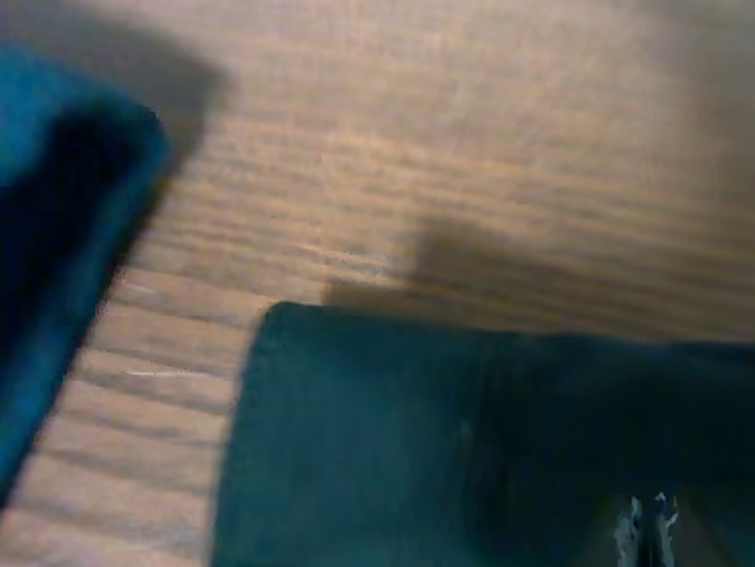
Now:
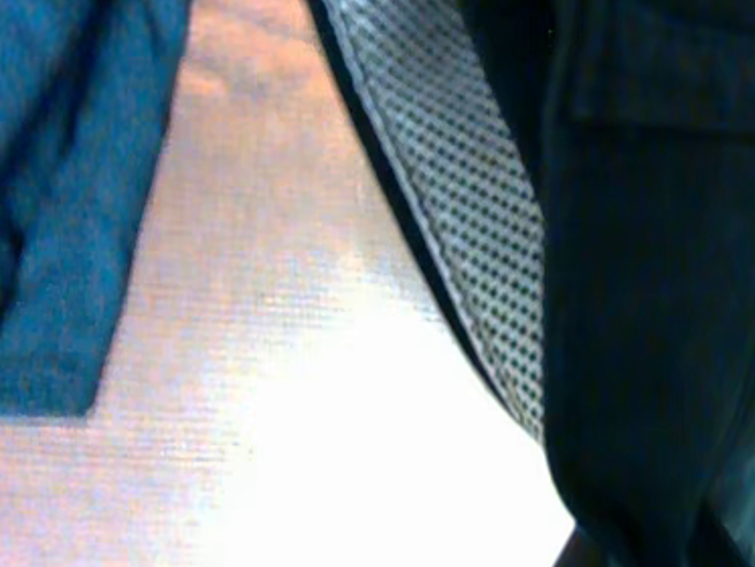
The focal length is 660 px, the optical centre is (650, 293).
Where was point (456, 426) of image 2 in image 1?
out of view
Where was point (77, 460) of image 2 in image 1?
out of view
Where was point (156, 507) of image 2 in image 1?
out of view
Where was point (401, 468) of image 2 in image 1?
out of view
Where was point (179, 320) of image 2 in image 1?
out of view
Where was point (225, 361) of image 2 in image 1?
out of view
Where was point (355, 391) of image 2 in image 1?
out of view
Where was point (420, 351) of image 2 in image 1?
out of view
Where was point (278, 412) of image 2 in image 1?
out of view
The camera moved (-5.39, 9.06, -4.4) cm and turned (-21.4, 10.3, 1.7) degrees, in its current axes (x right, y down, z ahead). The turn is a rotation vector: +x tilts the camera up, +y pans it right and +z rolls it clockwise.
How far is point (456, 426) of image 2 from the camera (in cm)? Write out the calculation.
In image 1: out of view, so can't triangulate
Depth ≈ 21.5 cm
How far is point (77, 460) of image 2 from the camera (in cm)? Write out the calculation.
In image 1: out of view, so can't triangulate
Depth ≈ 19.3 cm
